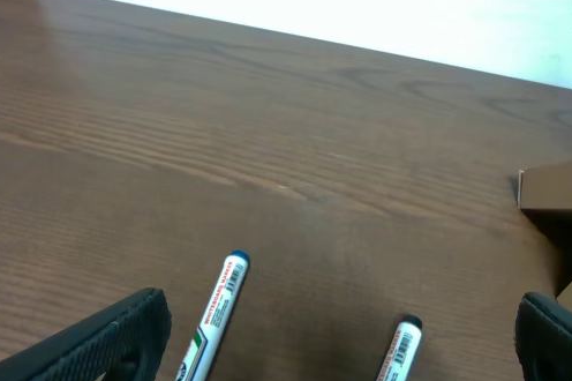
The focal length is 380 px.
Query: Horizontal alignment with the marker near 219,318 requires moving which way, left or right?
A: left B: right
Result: A: left
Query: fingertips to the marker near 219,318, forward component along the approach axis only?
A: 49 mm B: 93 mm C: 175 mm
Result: B: 93 mm
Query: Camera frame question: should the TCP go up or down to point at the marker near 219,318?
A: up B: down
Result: B: down
